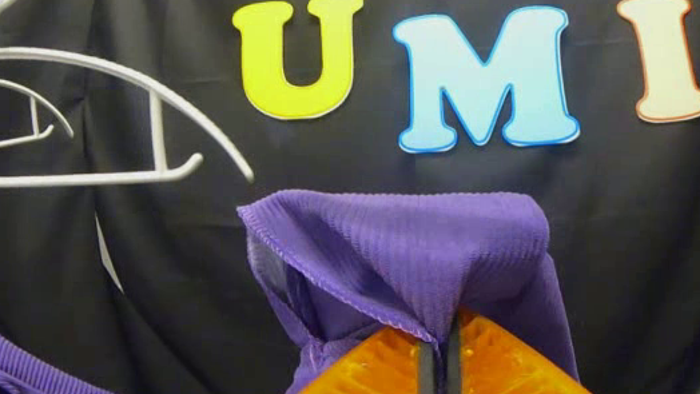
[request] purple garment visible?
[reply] Yes
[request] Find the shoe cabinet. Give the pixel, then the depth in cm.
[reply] I can't spot any shoe cabinet.
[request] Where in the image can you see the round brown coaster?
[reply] The camera can't see the round brown coaster from here.
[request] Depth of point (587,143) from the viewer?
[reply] Looks like 71.6 centimeters.
